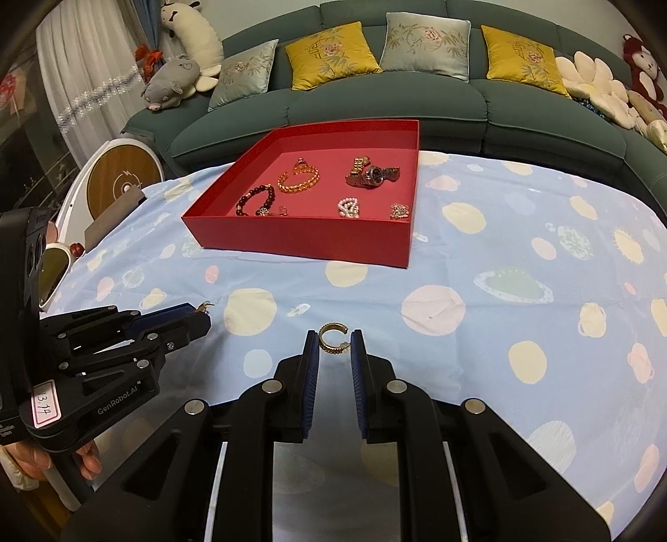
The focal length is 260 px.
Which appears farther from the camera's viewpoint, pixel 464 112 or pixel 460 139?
pixel 460 139

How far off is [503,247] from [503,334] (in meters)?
0.089

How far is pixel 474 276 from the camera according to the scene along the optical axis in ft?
0.608

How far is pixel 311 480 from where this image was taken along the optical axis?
4.53 inches

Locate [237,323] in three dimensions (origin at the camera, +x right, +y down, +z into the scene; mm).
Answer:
(-81, 45, 201)

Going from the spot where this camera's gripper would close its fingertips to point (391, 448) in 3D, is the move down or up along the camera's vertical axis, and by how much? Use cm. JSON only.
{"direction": "down", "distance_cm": 6.7}

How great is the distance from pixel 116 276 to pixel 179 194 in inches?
7.70

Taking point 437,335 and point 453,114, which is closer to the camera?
point 437,335

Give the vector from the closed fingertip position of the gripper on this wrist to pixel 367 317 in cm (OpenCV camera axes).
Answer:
(2.4, -0.3, 5.4)

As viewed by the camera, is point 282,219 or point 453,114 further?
point 453,114

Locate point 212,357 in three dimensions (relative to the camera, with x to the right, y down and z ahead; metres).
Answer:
(-0.098, 0.071, 0.183)

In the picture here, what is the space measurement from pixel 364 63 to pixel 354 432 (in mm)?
1259

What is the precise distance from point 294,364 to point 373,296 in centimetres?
11.2

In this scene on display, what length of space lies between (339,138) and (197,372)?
1.189 feet

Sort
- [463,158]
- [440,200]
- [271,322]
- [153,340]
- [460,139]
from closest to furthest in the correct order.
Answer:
[153,340]
[271,322]
[440,200]
[463,158]
[460,139]

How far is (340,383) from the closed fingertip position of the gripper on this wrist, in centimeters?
4.5

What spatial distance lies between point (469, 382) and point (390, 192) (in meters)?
0.214

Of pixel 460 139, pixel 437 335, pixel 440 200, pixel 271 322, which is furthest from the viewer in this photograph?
pixel 460 139

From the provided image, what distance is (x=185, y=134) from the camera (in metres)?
0.972

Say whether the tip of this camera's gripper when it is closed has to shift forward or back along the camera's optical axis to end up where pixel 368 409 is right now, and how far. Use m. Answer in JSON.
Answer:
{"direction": "back", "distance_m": 0.060}

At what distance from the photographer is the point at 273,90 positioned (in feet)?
3.595

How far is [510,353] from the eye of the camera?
0.138 meters

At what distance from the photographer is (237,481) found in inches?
1.52

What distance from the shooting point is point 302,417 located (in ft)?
0.222

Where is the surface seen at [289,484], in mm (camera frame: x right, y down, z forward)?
(-27, 130, 114)

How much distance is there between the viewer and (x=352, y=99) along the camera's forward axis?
2.381 ft

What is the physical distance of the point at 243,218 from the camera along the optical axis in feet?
0.698
